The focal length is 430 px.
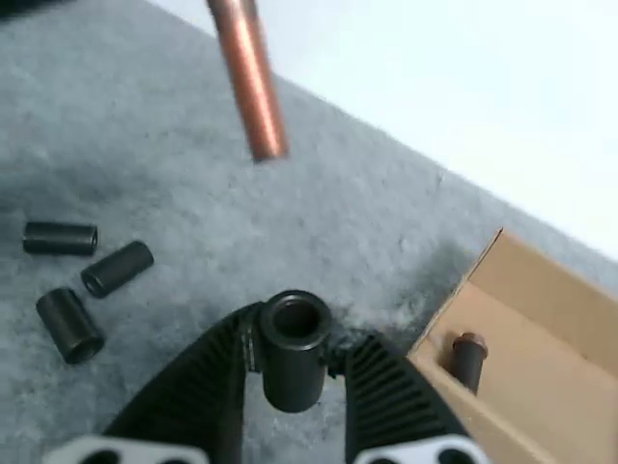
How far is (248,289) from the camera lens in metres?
0.265

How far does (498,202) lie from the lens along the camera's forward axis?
1.462 ft

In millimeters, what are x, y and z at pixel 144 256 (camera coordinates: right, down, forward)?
(-99, 13, 245)

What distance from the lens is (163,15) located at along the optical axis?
0.558m

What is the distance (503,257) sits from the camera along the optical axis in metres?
0.308

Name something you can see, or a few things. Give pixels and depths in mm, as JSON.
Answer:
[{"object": "black sleeve", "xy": [291, 325], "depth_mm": 121}]

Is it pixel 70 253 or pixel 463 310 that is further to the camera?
pixel 463 310

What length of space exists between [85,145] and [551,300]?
0.352 metres

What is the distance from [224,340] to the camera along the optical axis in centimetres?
10.6

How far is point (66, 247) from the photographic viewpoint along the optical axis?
240 millimetres

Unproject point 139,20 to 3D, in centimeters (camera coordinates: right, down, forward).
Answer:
(-21.8, -25.6, 52.7)

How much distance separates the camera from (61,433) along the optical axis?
0.180 metres

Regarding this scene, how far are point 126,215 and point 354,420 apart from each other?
240 millimetres

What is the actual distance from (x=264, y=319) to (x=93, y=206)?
8.57 inches

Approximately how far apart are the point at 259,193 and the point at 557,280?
0.727ft

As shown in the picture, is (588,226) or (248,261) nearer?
(248,261)

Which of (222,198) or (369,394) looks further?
(222,198)

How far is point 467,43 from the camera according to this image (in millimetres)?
411
